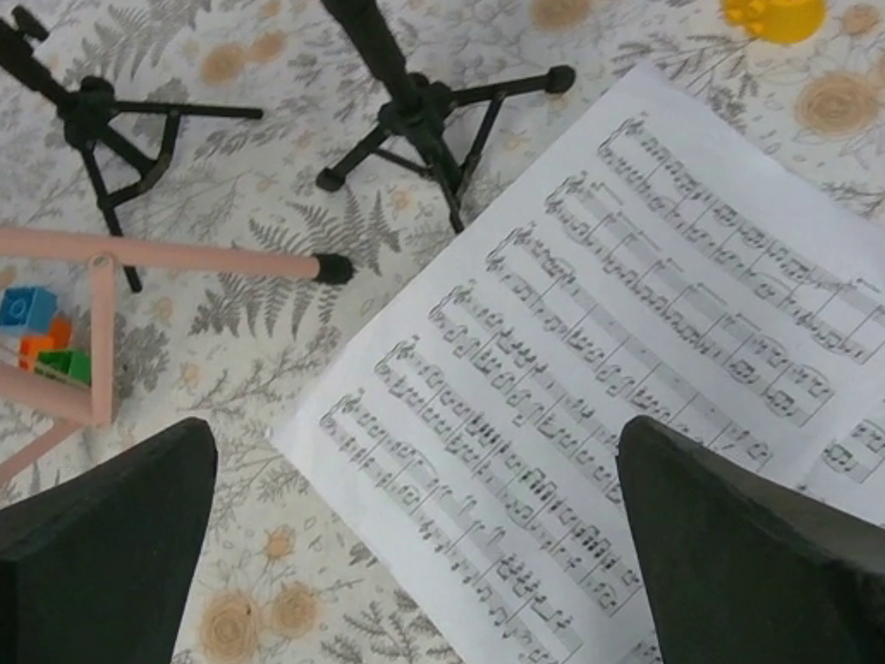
Looking down the gripper's axis, the fingertips are behind the page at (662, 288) by eight inches.
Moving straight along its axis, the tool tip reaches the level of the black stand post at (415, 109) after ten inches.
To reach the floral cloth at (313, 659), the hand has to go left.
Centering the tool tip on the page calls for a sideways translation of five inches to the right.
